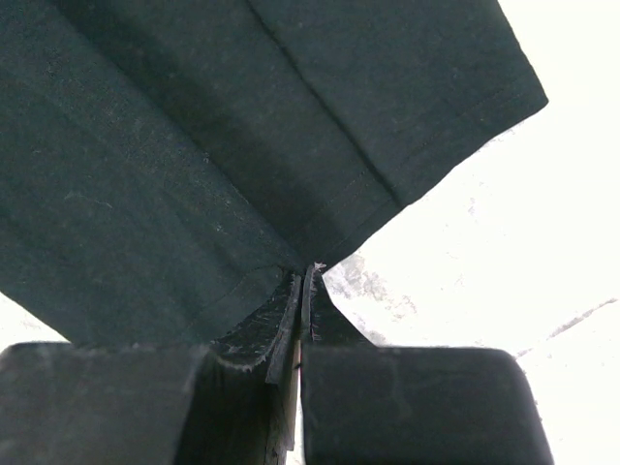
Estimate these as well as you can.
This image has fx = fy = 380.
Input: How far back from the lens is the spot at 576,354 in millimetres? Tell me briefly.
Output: About 275 mm.
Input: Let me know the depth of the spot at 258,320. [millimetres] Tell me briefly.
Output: About 94 mm from the camera.
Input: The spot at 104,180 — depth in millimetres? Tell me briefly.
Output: Maybe 173 mm.
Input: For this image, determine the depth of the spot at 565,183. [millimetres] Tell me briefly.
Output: Roughly 232 mm from the viewpoint.
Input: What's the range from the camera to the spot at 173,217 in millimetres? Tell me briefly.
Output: Approximately 181 mm.
